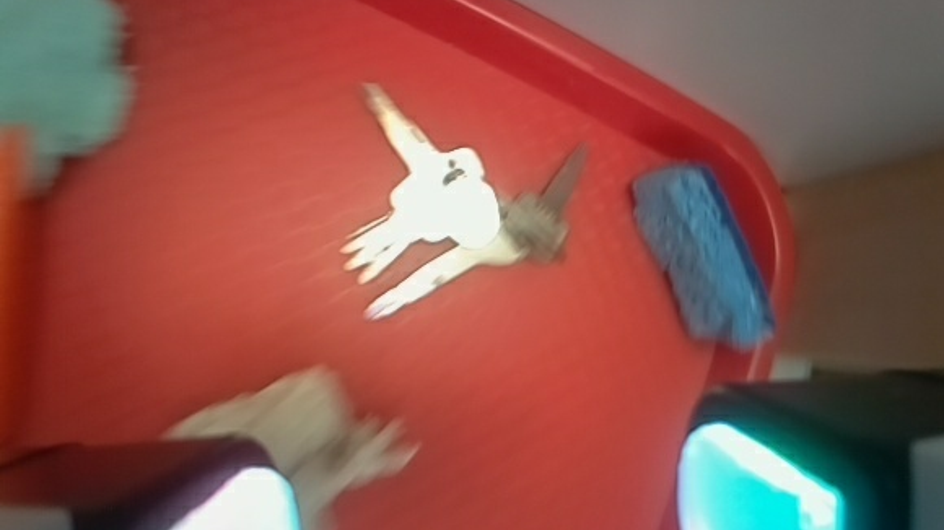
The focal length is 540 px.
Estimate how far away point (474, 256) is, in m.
0.189
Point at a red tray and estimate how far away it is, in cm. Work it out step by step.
Pixel: (547, 384)
Opposite edges: (38, 269), (790, 269)
Size in pixels = 790 - 38 = 752 px
Physical size ≈ 26.3 cm
Distance = focal length × physical size / size in pixels = 540 × 26.3 / 752 = 18.9 cm
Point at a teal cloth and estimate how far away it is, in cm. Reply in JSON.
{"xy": [67, 88], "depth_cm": 15.0}
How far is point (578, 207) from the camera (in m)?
0.204
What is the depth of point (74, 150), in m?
0.151
